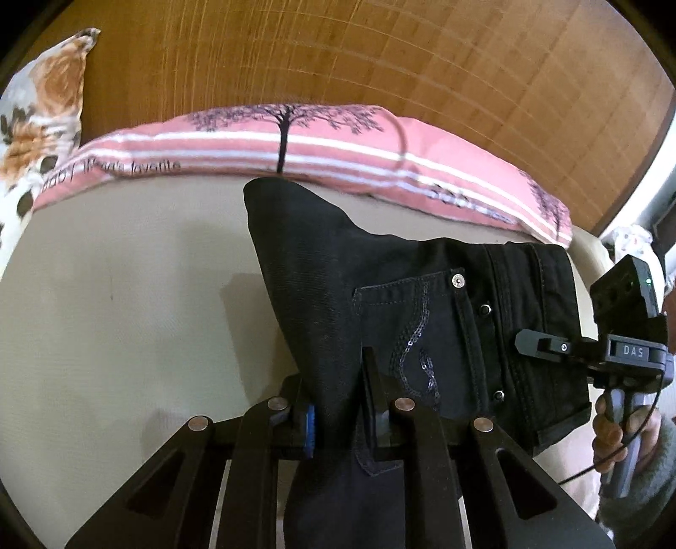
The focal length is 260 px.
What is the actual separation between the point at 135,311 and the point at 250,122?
227 millimetres

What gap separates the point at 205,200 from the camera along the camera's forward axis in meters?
0.247

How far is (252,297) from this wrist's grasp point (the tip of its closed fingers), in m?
0.112

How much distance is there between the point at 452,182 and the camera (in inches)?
12.03

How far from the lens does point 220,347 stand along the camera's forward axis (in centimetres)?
18.1

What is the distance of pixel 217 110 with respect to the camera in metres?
0.241

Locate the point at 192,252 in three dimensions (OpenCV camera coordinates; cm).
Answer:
(-13.7, -3.2, 21.3)

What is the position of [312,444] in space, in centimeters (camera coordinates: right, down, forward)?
(-0.8, 4.7, 6.7)

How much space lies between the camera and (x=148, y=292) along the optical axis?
18.1 cm

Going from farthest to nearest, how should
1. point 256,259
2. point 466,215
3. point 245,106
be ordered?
1. point 466,215
2. point 245,106
3. point 256,259

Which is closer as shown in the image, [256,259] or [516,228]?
[256,259]

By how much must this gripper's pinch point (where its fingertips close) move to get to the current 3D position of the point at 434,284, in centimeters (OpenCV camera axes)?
(5.6, -3.6, 1.5)

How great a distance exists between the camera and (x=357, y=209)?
0.304 meters

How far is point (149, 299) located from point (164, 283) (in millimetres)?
20

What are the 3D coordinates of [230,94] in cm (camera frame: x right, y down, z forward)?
(-18.4, -32.2, 32.1)

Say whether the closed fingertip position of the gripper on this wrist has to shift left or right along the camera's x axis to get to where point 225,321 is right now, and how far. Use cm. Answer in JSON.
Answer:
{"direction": "left", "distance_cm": 9.2}

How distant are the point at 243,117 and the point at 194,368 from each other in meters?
0.266

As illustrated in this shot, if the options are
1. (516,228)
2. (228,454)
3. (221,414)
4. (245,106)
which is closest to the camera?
(228,454)

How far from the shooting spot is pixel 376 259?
0.471 feet

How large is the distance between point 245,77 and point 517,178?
50.4 centimetres

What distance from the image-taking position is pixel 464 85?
12.65 inches

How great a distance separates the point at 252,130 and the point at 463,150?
0.944 ft

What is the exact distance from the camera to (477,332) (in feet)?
0.458

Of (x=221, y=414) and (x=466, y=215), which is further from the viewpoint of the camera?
(x=466, y=215)

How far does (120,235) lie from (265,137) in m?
0.189

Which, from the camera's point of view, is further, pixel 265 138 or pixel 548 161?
pixel 548 161

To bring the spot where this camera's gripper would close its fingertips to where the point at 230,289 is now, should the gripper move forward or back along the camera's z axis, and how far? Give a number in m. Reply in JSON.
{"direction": "forward", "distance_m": 0.077}
